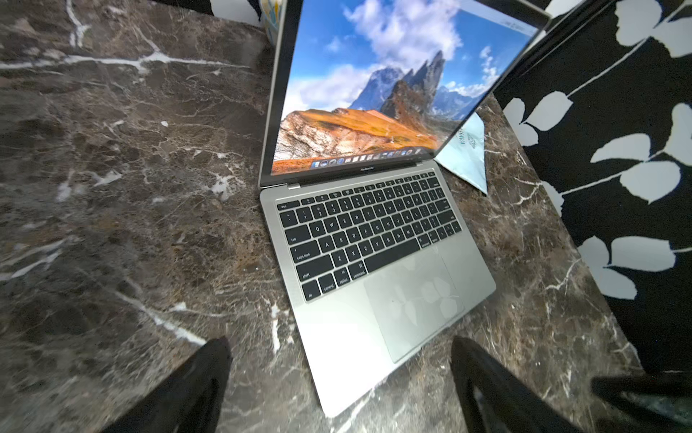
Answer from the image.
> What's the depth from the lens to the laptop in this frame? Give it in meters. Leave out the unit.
0.208
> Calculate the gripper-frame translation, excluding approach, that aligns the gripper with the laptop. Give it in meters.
right by 0.039, up by 0.094
